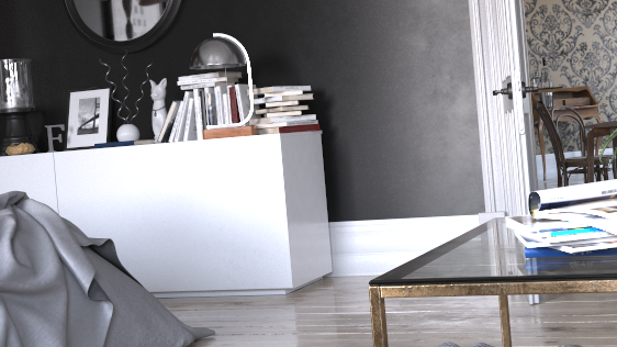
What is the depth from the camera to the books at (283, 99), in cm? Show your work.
Edges: (254, 101), (313, 98)
True size parallel to the image plane ≈ 34.3 cm
Size in pixels = √((313 − 254)² + (101 − 98)²) = 59 px
Focal length ≈ 970 px
Depth = focal length × true size ÷ size in pixels = 970 × 34.3 ÷ 59 = 563.9 cm
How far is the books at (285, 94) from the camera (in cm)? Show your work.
Edges: (263, 97), (303, 90)
True size parallel to the image plane ≈ 23.4 cm
Size in pixels = √((303 − 263)² + (97 − 90)²) = 41 px
Depth = focal length × true size ÷ size in pixels = 970 × 23.4 ÷ 41 = 553.6 cm
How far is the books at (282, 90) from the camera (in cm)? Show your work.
Edges: (254, 91), (311, 89)
True size parallel to the image plane ≈ 33.2 cm
Size in pixels = √((311 − 254)² + (91 − 89)²) = 57 px
Depth = focal length × true size ÷ size in pixels = 970 × 33.2 ÷ 57 = 565.0 cm
